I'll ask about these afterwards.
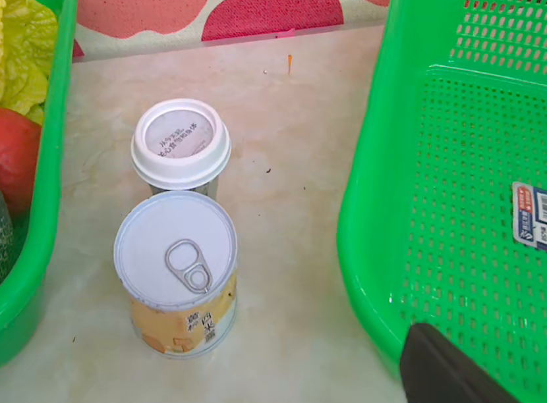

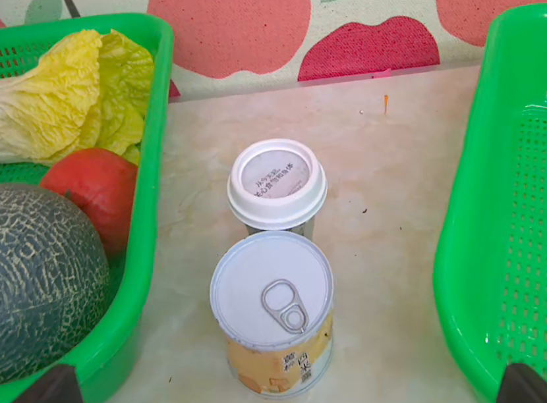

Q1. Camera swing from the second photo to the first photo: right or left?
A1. right

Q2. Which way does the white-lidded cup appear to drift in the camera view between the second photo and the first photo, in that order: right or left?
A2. left

